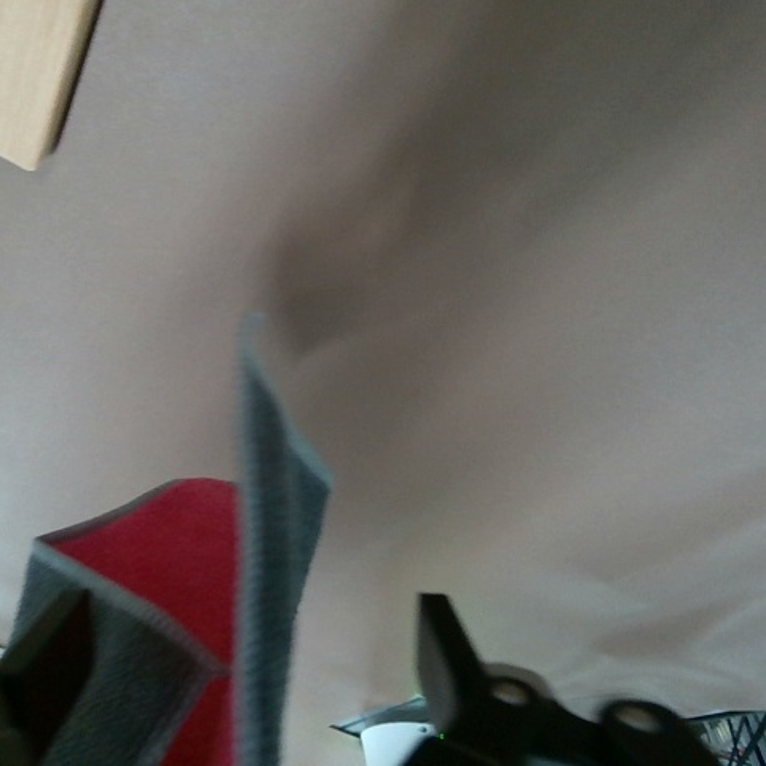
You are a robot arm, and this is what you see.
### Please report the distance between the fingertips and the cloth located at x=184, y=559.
Roughly 4.5 cm.

